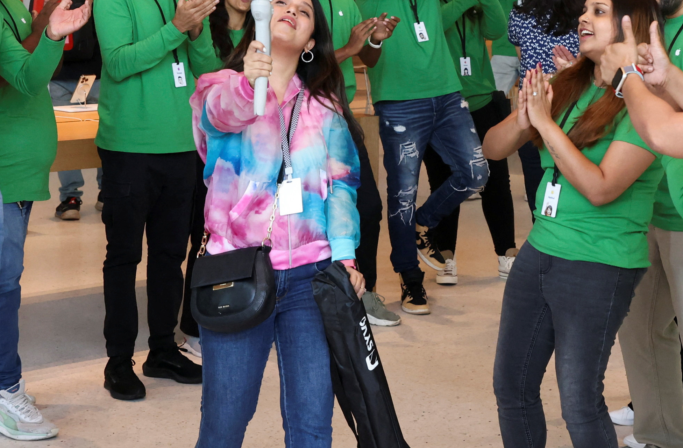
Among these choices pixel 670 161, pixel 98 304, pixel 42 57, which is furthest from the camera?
pixel 98 304

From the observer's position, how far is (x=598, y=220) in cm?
314

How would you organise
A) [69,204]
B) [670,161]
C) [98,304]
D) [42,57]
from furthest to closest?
[69,204] → [98,304] → [42,57] → [670,161]

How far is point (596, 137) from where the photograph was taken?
315 centimetres

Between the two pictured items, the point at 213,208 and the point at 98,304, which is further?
the point at 98,304

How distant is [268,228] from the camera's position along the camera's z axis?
9.99ft

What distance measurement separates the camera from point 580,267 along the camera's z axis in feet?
10.3

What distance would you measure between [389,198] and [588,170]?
2729mm

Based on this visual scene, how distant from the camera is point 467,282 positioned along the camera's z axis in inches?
254

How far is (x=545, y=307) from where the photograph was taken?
321 centimetres

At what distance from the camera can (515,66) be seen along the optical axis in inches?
293

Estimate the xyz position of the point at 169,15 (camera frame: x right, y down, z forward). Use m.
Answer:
(-0.63, -0.76, 4.52)

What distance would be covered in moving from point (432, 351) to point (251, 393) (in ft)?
7.04

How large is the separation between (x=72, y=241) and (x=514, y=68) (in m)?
2.76

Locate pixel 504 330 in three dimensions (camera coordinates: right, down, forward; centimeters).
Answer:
(42, 27, 329)

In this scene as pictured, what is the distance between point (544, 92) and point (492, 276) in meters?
3.53

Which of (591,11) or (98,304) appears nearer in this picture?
(591,11)

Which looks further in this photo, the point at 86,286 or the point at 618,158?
the point at 86,286

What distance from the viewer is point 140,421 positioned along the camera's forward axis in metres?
4.29

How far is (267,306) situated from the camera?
2977 millimetres

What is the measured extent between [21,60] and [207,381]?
1.41 meters

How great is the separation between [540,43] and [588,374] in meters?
2.44

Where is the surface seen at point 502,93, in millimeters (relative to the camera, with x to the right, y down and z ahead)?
(887, -728, 7081)
